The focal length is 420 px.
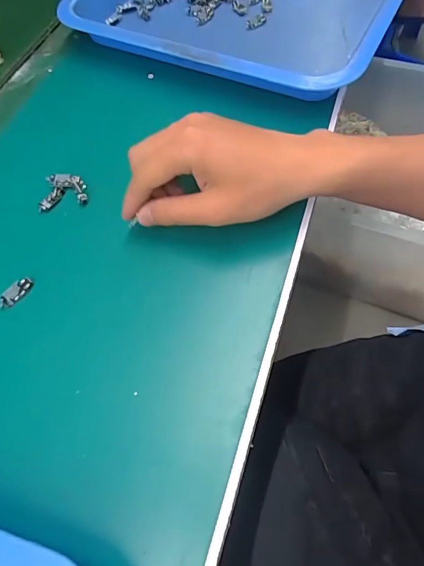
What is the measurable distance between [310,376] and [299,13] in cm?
40.2

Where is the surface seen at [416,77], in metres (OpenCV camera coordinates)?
(0.456, -0.459, 0.839)

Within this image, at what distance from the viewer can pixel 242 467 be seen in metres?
0.26

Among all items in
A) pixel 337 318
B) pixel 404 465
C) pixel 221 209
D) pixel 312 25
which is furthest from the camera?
pixel 337 318

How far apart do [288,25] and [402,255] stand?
19.08 inches

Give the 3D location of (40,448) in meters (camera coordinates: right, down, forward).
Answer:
(-0.108, 0.103, 0.296)

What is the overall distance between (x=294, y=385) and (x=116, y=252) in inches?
10.19

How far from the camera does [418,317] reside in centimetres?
99.4

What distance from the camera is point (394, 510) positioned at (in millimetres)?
350

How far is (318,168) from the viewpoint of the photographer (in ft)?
0.89

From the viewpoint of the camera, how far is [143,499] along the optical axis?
29.1 centimetres

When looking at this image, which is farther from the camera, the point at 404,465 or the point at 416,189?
the point at 404,465

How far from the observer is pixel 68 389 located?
31.8 centimetres

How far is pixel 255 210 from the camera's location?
28.6cm

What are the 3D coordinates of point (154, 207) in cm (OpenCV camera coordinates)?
(-4.1, -5.6, 30.0)

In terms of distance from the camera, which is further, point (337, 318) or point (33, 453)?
point (337, 318)

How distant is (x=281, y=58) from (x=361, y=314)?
782 millimetres

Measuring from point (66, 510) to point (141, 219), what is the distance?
0.19 metres

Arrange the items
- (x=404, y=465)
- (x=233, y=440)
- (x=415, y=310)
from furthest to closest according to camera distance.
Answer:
1. (x=415, y=310)
2. (x=404, y=465)
3. (x=233, y=440)

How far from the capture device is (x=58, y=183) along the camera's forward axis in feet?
1.19

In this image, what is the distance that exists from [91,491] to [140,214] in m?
0.18

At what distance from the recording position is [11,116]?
41.8cm

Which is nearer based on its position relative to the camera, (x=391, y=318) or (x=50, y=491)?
(x=50, y=491)
